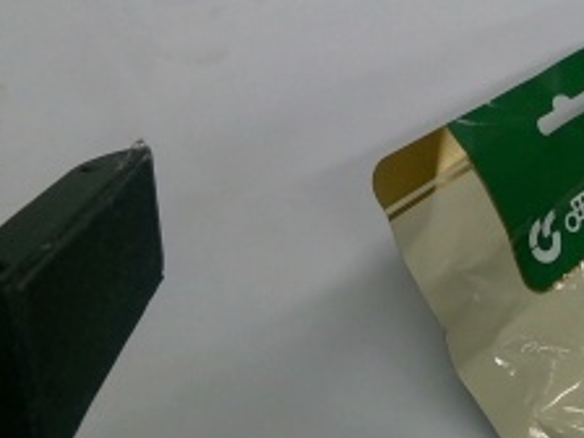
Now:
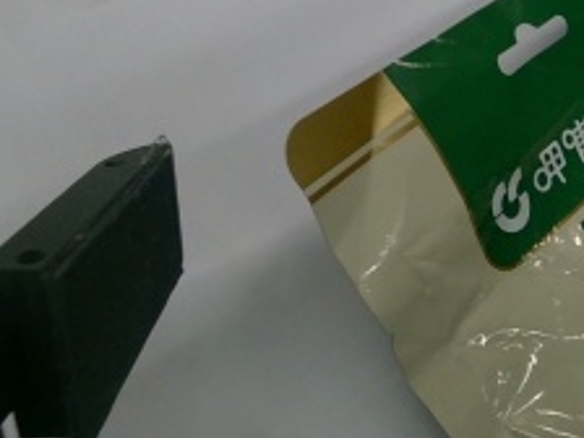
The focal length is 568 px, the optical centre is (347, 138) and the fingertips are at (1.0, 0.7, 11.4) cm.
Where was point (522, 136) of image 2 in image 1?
[557, 185]
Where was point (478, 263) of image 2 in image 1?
[516, 284]
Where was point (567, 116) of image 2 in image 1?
out of view
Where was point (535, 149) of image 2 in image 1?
[567, 197]
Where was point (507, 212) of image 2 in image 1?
[541, 245]
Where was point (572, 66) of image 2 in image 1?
out of view
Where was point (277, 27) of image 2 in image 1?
[359, 87]
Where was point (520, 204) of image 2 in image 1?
[552, 240]
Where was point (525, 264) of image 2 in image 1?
[555, 290]
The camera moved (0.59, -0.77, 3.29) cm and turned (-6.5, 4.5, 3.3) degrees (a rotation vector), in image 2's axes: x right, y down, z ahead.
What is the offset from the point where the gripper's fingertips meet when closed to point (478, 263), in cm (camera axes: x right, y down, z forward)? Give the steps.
Match in image 1: (516, 284)
Lens distortion: small
Without the rotation = (516, 284) rotated by (6.5, -4.5, -3.3) degrees = (471, 207)
Parallax in y = 207 - 263 = -56 px
Pixels from centre = 207 - 138 = 69 px
Depth = (focal length * move down - pixels from centre * move ahead) / parallax = (568 * (-0.77) - 69 * 3.29) / (-56) = (-437.36 - 227.01) / (-56) = -664.37 / (-56) = 11.9 cm
Right of the camera = (x - centre x) * depth / focal length = (478 - 347) * 11.9 / 568 = 2.7 cm
Down from the camera = (y - centre y) * depth / focal length = (263 - 138) * 11.9 / 568 = 2.6 cm
Offset = (right, down, depth) - fingertips = (2.7, 2.6, 11.9) - (1.0, 0.7, 11.4) = (1.7, 1.9, 0.5) cm
Between the fingers? no
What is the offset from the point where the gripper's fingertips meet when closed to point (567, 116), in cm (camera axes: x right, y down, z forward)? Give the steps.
Match in image 1: out of view, so can't triangulate
Estimated depth: about 12.8 cm
Right of the camera = (x - centre x) * depth / focal length = (567 - 347) * 12.8 / 568 = 5.0 cm
Down from the camera = (y - centre y) * depth / focal length = (116 - 138) * 12.8 / 568 = -0.5 cm
Offset = (right, down, depth) - fingertips = (5.0, -0.5, 12.8) - (1.0, 0.7, 11.4) = (4.0, -1.2, 1.4) cm
Between the fingers? no
